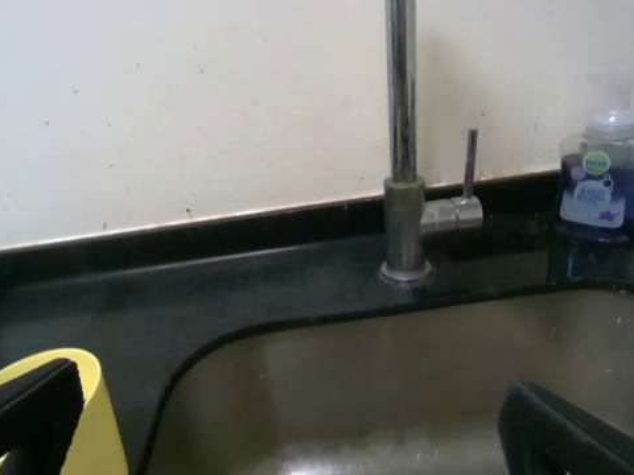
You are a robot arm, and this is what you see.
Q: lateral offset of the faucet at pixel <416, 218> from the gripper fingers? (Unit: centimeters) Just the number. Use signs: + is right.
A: 11.2
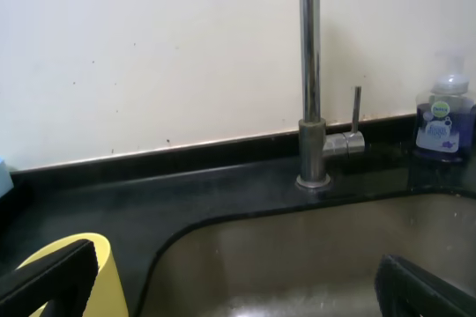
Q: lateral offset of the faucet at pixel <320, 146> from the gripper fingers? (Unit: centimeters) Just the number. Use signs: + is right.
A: 11.2
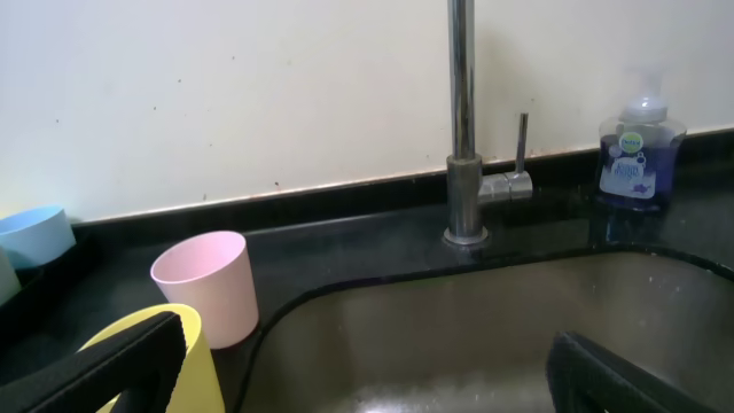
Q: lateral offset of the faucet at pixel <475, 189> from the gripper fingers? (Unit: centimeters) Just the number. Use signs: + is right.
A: 11.2
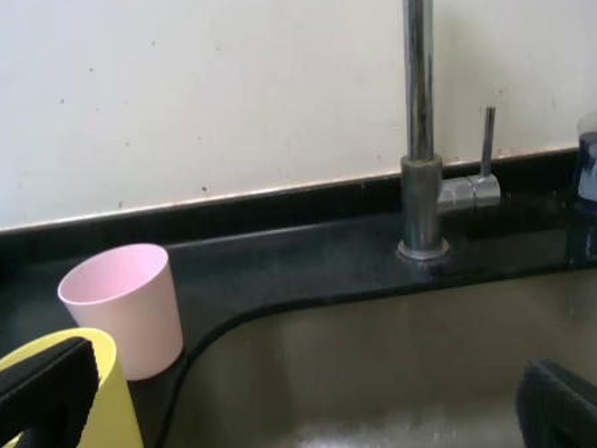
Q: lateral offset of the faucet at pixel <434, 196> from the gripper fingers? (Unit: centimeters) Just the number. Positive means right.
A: 11.2
